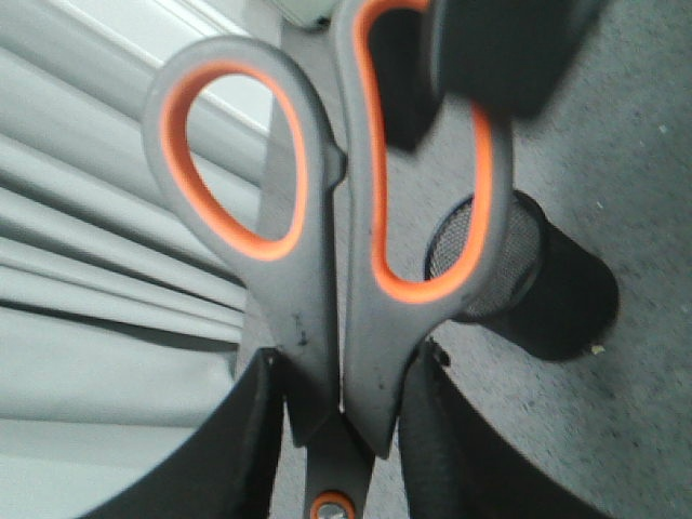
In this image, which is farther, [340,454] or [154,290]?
[154,290]

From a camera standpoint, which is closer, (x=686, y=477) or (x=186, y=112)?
(x=186, y=112)

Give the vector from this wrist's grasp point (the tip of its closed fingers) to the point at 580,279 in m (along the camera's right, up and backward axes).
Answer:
(0.144, 0.007, -0.214)

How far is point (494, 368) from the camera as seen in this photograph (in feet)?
1.32

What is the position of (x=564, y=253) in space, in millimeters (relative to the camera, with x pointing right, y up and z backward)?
(131, -9, -322)

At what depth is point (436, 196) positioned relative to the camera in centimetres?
53.6

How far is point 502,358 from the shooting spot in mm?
400

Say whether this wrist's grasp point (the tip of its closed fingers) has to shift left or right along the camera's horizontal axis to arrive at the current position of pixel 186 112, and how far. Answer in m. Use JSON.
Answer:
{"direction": "left", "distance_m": 0.031}

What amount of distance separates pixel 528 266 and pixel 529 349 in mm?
84

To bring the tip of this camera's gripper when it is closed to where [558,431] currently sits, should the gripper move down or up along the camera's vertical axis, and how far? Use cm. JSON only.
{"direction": "down", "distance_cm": 9.2}

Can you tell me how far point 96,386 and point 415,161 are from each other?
1.406ft

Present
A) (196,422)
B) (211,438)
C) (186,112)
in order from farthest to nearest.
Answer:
(196,422) → (186,112) → (211,438)

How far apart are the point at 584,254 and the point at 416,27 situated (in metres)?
0.29

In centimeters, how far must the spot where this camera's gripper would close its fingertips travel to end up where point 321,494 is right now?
2.3

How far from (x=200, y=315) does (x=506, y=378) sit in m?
0.44

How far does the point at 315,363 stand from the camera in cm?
10.7

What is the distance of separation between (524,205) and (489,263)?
0.765ft

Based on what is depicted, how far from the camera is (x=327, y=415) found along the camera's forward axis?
110 mm

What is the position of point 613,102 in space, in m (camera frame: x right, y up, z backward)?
(0.209, 0.106, -0.422)

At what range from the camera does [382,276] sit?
10.1 centimetres

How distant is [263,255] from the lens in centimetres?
10.1

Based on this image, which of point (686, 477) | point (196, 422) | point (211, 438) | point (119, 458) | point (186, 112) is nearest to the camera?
point (211, 438)

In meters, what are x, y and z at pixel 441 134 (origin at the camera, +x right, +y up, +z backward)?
(0.101, 0.111, -0.571)

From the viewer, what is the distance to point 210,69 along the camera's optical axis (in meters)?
0.10

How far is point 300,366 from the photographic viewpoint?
0.11 metres

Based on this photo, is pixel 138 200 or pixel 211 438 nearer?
pixel 211 438

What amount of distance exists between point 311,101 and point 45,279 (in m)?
0.58
